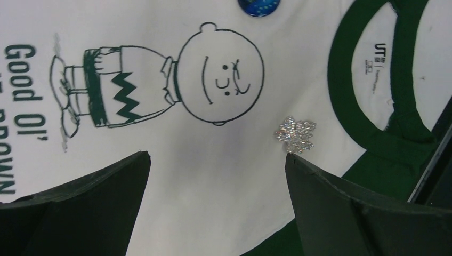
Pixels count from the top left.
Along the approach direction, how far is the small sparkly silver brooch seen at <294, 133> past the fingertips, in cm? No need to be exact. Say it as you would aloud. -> Seven centimetres
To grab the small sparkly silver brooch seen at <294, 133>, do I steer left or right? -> Right
